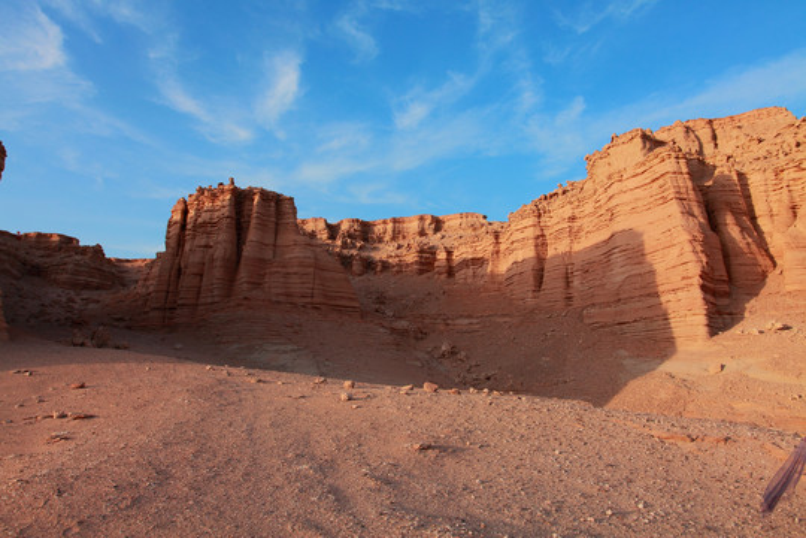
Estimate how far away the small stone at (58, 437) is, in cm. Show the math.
Edge pixels: (46, 440), (70, 435)
Physical span ~ 32.7 cm
Apparent span = sqrt((70 - 46)**2 + (440 - 435)**2) = 25 px
Focal length ~ 460 px
Depth = focal length * physical span / apparent span = 460 * 32.7 / 25 = 601.7 cm
